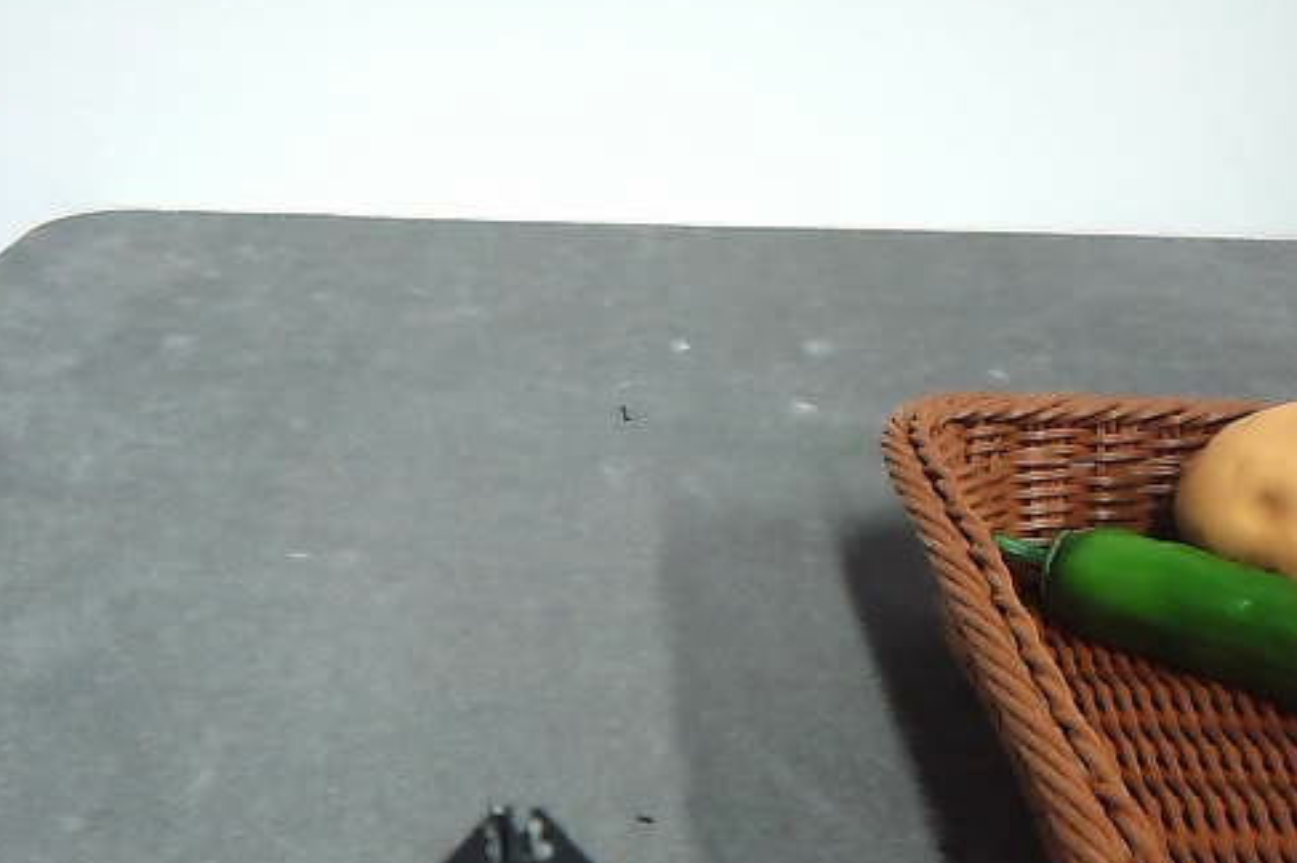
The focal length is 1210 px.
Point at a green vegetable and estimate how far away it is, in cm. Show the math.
Pixel: (1223, 619)
Edge pixels: (1162, 660), (1200, 549)
Span in the image = √((1200 - 1162)² + (660 - 549)²) = 117 px
Physical span ≈ 3.1 cm
Distance = focal length × physical span / span in the image = 1210 × 3.1 / 117 = 32.1 cm
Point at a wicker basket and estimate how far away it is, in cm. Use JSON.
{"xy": [1194, 803], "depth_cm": 28.5}
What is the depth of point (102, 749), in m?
0.322
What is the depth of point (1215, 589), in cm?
30.9
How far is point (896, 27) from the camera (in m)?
0.690
